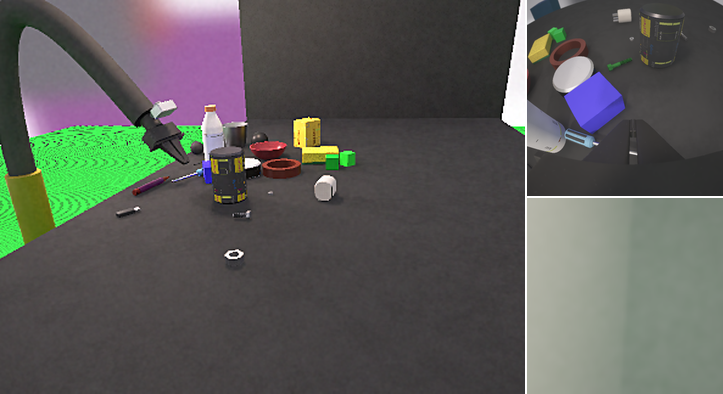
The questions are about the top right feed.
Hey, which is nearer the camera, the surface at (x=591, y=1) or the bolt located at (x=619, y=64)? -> The bolt located at (x=619, y=64) sits closer.
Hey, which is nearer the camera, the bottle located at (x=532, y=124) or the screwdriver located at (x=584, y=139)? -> The bottle sits closer.
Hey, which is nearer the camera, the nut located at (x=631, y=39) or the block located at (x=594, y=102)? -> The block sits closer.
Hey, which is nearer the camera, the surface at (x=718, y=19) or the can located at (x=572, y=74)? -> The can located at (x=572, y=74) sits closer.
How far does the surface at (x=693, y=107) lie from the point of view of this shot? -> Somewhere near 17.6 cm.
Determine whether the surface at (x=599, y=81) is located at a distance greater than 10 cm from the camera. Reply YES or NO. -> YES
